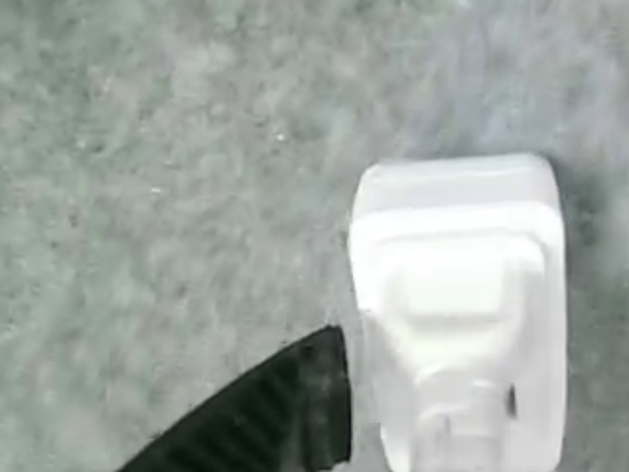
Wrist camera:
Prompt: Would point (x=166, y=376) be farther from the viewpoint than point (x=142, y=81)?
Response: Yes

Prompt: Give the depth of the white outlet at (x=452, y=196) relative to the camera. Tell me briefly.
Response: Maybe 5.0 in.

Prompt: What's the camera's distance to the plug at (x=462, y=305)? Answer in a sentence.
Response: It's 4.9 in away.

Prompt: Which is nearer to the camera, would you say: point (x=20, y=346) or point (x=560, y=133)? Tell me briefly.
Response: Point (x=560, y=133), I think.

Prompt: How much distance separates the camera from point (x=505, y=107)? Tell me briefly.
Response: Maybe 5.5 in.

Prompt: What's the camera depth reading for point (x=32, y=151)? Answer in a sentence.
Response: The camera is 5.9 in from point (x=32, y=151).

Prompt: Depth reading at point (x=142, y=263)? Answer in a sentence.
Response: The camera is 6.2 in from point (x=142, y=263).

